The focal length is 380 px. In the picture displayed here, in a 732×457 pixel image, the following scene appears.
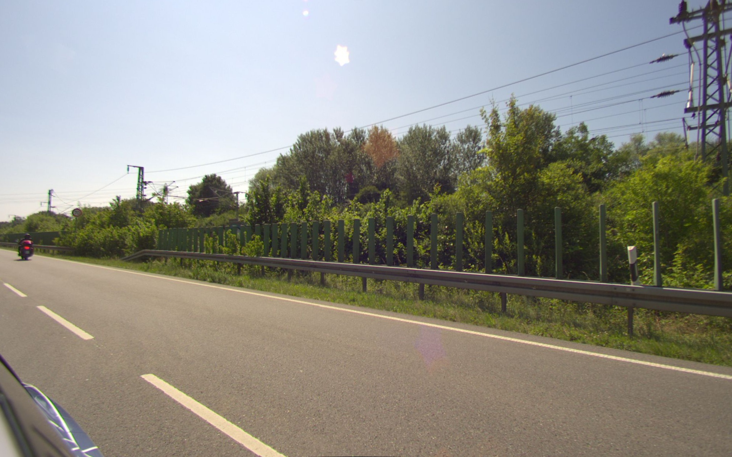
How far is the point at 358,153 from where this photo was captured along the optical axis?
5574cm

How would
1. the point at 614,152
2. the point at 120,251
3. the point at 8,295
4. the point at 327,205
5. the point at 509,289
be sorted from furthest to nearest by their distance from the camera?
the point at 614,152, the point at 120,251, the point at 327,205, the point at 8,295, the point at 509,289

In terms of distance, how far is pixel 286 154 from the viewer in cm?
6388

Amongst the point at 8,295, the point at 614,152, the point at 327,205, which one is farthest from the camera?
the point at 614,152

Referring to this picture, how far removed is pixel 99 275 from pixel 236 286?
778 centimetres

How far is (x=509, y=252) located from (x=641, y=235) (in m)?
2.96

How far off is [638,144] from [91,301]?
6753 centimetres

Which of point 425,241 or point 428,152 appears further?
point 428,152

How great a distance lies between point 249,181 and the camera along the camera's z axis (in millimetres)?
74995

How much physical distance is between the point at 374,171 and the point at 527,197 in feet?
148

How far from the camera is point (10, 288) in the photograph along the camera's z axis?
11.1 m

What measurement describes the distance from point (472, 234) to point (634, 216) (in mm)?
3856

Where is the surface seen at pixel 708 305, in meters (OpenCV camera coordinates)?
(4.44, 0.97, 4.85)

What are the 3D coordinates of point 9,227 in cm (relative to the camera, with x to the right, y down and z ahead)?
(-7290, 18, 7911)

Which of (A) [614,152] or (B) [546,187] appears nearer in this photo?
(B) [546,187]

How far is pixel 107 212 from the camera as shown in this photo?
3022cm

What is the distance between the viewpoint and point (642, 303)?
17.5 ft

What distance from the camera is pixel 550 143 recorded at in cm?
4274

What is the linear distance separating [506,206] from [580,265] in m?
2.65

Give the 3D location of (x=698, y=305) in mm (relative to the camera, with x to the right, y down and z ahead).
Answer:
(4354, 988, 4903)

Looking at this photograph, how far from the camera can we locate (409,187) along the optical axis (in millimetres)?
46115

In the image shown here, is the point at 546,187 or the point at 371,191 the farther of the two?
the point at 371,191

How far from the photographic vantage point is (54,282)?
12.7 metres
